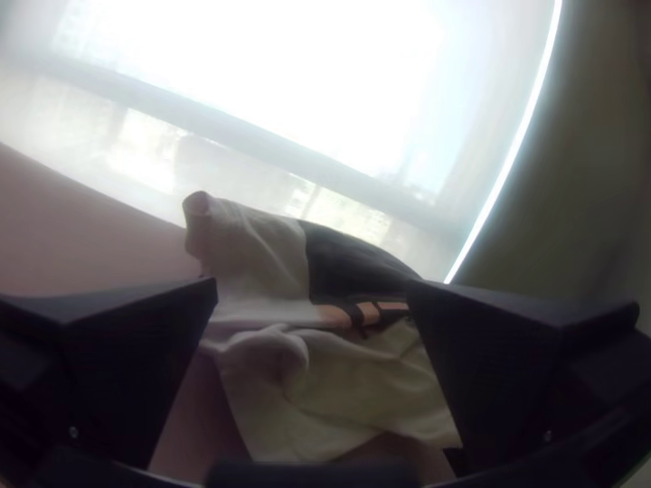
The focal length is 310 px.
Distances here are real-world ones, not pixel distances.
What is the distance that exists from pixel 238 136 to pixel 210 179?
10.2cm

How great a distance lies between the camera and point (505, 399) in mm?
55

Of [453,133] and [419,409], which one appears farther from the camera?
[453,133]

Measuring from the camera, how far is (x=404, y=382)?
0.252 metres

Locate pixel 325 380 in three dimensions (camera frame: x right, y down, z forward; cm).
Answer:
(0.1, 11.2, 23.8)

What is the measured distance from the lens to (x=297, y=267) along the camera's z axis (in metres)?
0.302

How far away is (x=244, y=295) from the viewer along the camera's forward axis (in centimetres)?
25.7

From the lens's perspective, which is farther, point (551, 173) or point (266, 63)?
point (551, 173)

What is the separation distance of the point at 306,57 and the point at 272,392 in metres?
0.546

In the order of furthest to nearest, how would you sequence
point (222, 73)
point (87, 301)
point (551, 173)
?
1. point (551, 173)
2. point (222, 73)
3. point (87, 301)

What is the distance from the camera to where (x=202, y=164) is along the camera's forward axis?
0.562 metres

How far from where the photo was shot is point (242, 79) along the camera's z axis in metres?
0.507

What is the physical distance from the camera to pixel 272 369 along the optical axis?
213 mm

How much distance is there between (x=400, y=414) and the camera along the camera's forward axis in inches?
9.74

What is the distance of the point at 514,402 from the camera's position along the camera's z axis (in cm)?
5.3

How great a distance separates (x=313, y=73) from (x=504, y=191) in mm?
557

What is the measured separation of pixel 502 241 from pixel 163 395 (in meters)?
0.801

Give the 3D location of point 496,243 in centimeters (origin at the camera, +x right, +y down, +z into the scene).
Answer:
(43.9, 1.0, 71.3)

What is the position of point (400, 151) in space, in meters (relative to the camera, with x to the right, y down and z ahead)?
(0.160, -0.191, 0.617)

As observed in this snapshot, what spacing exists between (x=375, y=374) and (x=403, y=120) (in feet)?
1.677

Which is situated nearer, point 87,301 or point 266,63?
point 87,301

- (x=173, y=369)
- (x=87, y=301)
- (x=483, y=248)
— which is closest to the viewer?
(x=87, y=301)

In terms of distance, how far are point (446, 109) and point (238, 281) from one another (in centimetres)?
56.8
